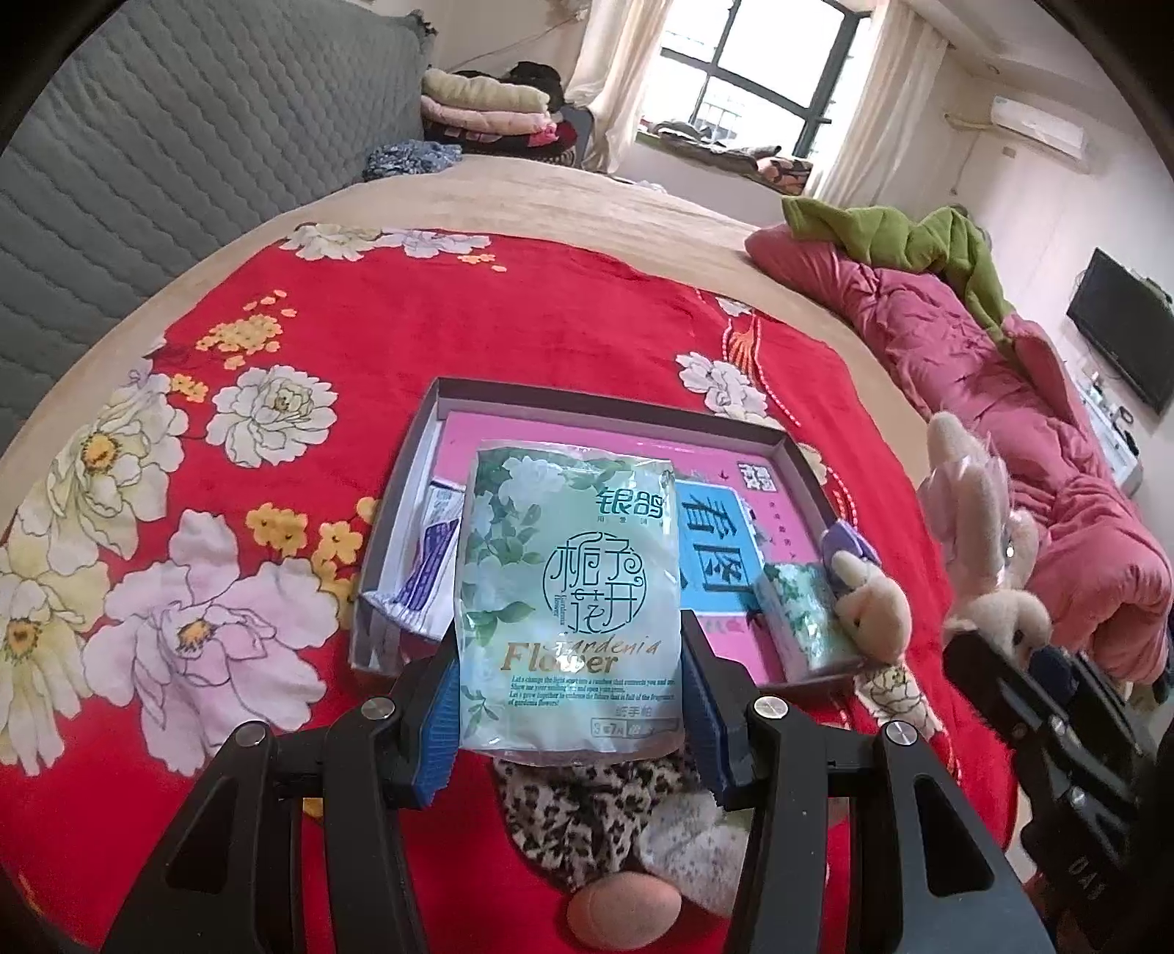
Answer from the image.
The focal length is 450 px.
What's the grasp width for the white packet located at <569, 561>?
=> 5.3 centimeters
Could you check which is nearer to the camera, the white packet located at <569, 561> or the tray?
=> The white packet
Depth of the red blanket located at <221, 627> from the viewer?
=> 16.5 centimeters
